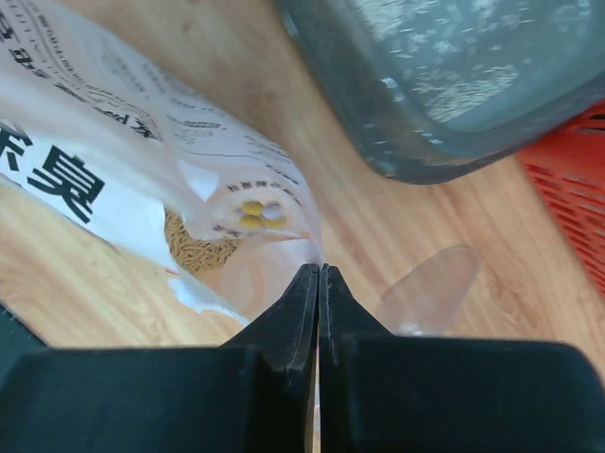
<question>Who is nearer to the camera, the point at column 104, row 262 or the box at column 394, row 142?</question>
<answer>The box at column 394, row 142.</answer>
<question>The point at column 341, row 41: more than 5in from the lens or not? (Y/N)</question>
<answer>Y.</answer>
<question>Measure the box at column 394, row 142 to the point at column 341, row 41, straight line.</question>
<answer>6.7cm.</answer>
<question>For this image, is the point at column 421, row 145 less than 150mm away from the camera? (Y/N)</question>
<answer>N.</answer>
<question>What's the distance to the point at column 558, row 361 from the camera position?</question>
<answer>3.2cm.</answer>
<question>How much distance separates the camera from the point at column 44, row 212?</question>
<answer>32.7cm.</answer>
